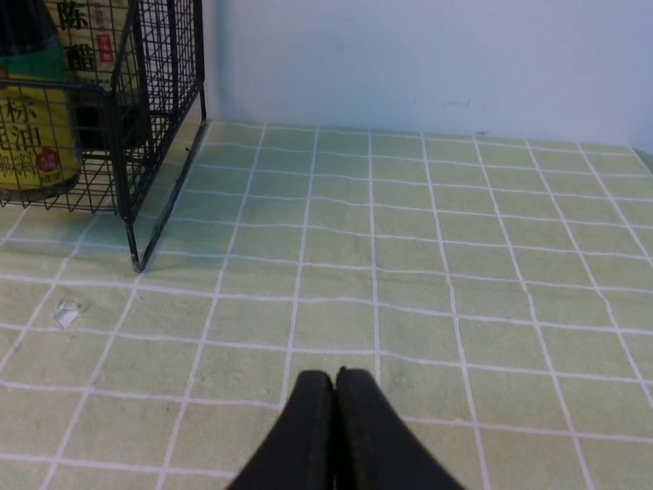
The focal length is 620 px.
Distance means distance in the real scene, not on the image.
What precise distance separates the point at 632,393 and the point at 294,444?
1.003ft

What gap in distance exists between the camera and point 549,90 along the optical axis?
1.857 ft

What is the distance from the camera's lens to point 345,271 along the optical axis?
406 mm

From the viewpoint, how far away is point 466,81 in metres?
0.562

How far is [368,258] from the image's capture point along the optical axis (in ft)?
1.375

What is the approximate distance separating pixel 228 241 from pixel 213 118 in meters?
0.203

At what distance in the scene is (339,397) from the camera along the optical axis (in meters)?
0.101

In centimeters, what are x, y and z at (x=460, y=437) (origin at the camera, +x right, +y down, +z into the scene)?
(6.6, 9.5, 30.4)

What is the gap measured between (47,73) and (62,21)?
0.155 ft

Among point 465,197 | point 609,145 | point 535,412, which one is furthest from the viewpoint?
point 609,145

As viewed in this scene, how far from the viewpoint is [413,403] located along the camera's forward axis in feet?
1.049

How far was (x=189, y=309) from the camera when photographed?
0.365 meters

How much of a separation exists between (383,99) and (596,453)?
368mm

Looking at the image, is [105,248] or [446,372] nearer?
[446,372]

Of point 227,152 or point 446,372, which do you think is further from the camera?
point 227,152

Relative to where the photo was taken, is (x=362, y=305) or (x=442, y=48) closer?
(x=362, y=305)

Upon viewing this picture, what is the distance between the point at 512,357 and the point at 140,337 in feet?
0.689

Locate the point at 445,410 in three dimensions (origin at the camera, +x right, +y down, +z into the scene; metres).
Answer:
(0.061, 0.085, 0.317)

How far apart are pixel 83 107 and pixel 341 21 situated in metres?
0.245

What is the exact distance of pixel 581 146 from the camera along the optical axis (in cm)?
58.6

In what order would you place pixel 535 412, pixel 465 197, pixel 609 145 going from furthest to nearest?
pixel 609 145
pixel 465 197
pixel 535 412

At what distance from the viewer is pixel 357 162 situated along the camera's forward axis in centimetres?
53.1

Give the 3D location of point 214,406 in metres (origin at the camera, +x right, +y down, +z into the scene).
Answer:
(-0.056, 0.081, 0.308)
